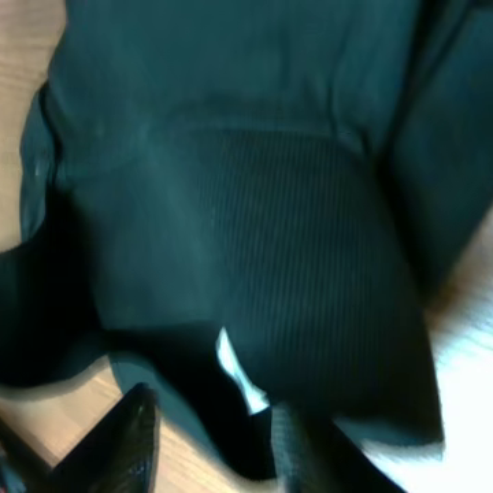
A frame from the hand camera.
pre-approach fingertip alignment for the black cloth at (275, 141):
right 1.9cm, up 4.2cm
TCP to the black cloth at (275, 141) along tool axis:
6.9cm
